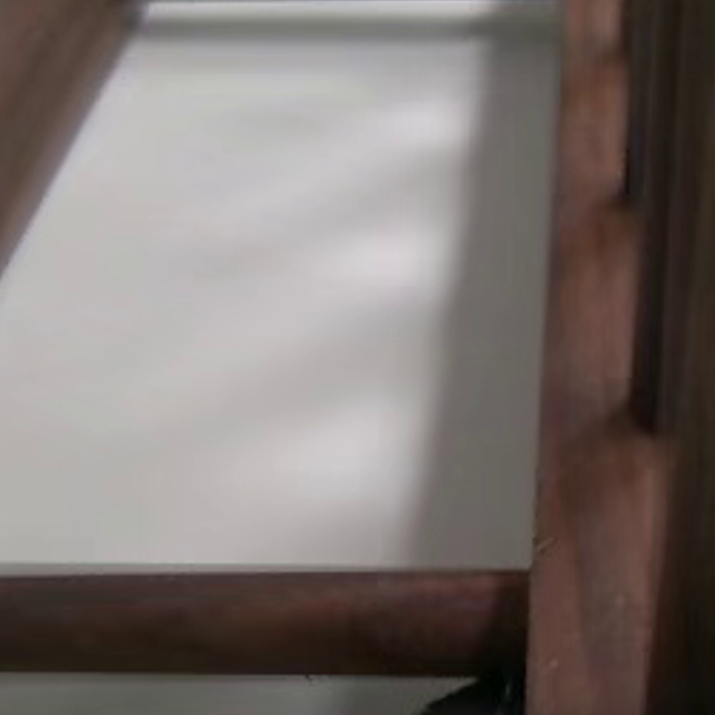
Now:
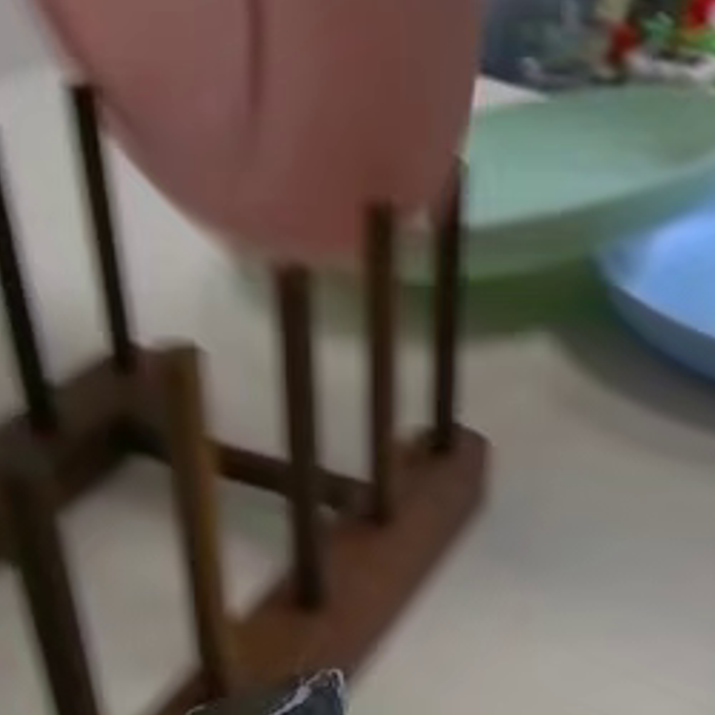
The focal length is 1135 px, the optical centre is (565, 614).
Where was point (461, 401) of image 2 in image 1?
out of view
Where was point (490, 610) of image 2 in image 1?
out of view
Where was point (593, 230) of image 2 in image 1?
out of view
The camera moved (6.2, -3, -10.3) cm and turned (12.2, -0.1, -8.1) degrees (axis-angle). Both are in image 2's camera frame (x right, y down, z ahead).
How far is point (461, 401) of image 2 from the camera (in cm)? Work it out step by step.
Same point in image 1: out of view, so can't triangulate
Depth by eye ≈ 38.1 cm
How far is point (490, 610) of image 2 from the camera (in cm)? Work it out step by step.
Same point in image 1: out of view, so can't triangulate
Depth by eye ≈ 30.0 cm
